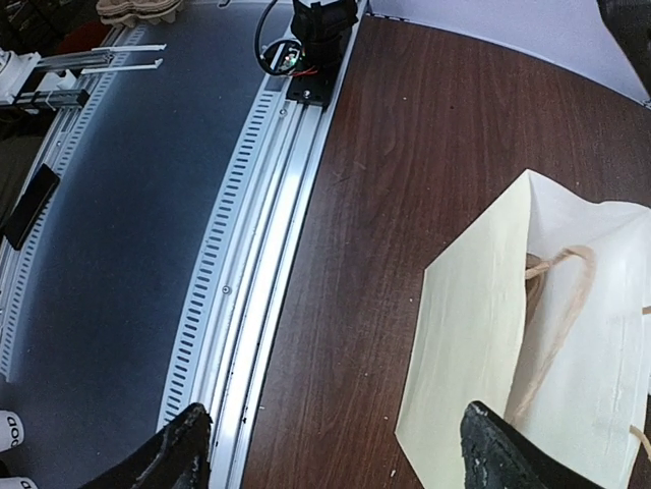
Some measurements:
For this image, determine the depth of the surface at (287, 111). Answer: 49.6 centimeters.
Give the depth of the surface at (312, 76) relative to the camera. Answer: 50.3 centimeters.
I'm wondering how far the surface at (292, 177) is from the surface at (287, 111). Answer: 11.3 centimeters.
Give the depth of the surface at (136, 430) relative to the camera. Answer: 37.5 centimeters.
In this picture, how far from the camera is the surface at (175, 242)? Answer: 44.6 centimeters.
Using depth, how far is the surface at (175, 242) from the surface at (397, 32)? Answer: 52.4 centimeters.
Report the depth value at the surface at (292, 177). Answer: 46.7 centimeters.
